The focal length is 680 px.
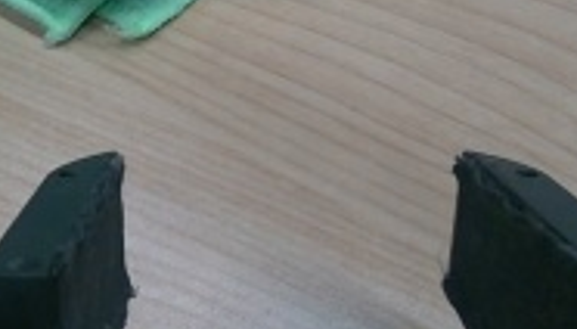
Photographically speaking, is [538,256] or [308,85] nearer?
[538,256]

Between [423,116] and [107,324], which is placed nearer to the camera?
[107,324]

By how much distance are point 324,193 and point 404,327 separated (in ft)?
0.11

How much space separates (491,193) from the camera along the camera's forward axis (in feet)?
0.29

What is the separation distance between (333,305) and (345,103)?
5.1cm

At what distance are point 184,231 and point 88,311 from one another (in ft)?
0.20

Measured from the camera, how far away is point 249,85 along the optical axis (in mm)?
161

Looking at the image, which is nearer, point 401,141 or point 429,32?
point 401,141

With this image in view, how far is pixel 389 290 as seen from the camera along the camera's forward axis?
5.06 inches

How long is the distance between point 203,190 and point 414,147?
4.7 centimetres

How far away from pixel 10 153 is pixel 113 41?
4.1cm

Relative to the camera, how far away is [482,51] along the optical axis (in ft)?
0.56

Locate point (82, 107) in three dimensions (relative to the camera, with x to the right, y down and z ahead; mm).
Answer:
(-49, -14, 156)

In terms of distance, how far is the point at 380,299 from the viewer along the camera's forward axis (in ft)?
0.42

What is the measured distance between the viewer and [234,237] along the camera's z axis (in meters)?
0.14

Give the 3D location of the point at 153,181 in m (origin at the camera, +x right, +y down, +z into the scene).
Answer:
(-0.029, 0.004, 0.143)

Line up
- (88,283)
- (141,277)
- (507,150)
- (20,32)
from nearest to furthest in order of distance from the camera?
(88,283) < (141,277) < (507,150) < (20,32)

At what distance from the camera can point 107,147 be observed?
0.15 metres

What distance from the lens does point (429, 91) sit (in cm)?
16.1

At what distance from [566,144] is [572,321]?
0.09 m

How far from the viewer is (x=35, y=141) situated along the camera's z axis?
0.15 meters

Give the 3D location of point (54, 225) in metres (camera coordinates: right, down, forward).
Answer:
(-0.027, 0.007, 0.075)

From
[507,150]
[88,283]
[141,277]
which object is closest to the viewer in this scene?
[88,283]
